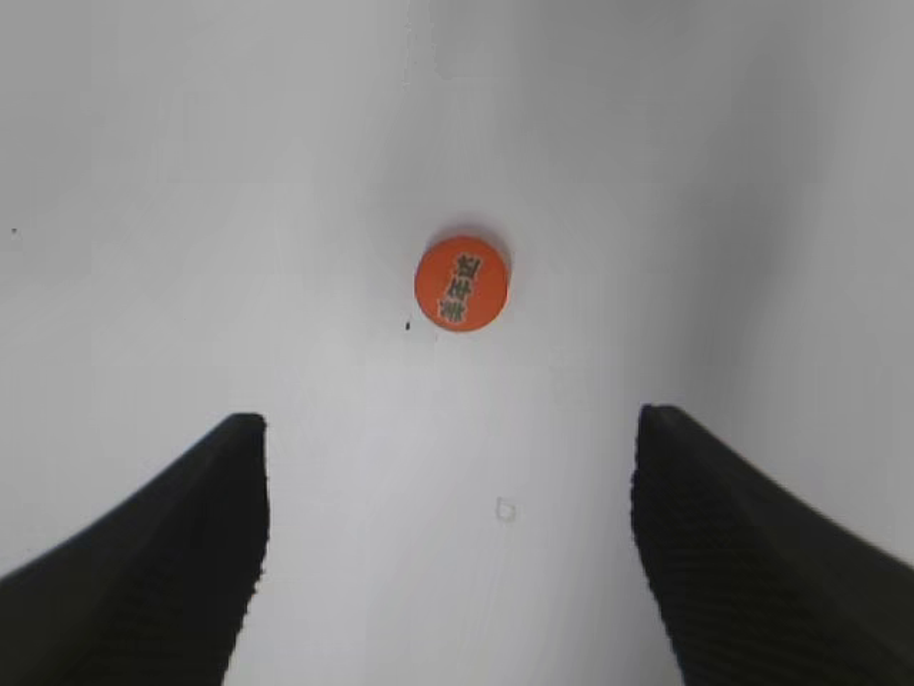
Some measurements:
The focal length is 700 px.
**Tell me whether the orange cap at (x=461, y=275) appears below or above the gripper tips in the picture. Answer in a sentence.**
In the picture, the orange cap at (x=461, y=275) is above the gripper tips.

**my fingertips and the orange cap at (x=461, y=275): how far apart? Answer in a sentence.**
The orange cap at (x=461, y=275) is located 9.1 cm from the end effector's fingertips.

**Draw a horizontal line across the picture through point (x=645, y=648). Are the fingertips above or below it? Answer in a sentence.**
The fingertips appear above point (x=645, y=648) in the picture.

